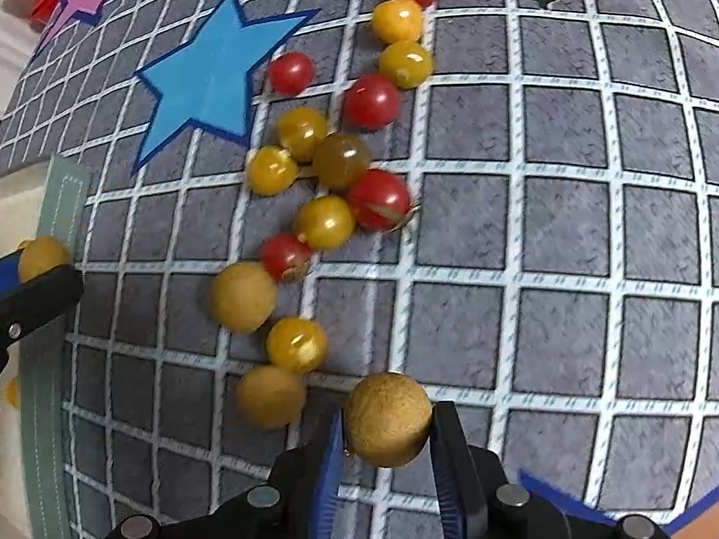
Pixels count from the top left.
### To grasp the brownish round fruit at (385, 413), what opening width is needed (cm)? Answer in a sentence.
I'd estimate 2.2 cm.

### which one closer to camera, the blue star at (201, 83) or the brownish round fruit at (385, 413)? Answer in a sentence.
The brownish round fruit is closer to the camera.

